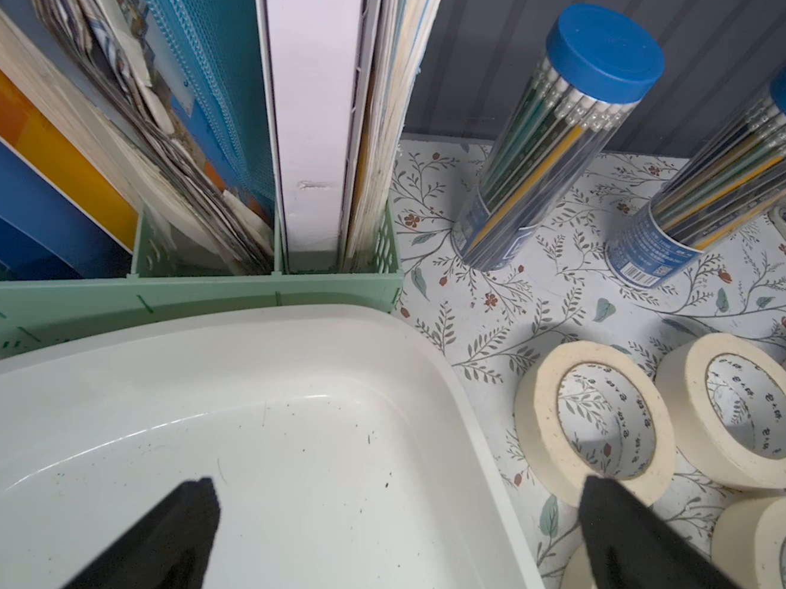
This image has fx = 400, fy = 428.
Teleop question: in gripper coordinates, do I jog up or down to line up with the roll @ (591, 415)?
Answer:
The gripper should go down.
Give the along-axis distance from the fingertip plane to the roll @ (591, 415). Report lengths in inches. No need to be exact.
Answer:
The roll @ (591, 415): 7 in.
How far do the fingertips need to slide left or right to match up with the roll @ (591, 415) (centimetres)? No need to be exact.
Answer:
Probably 17 cm right.
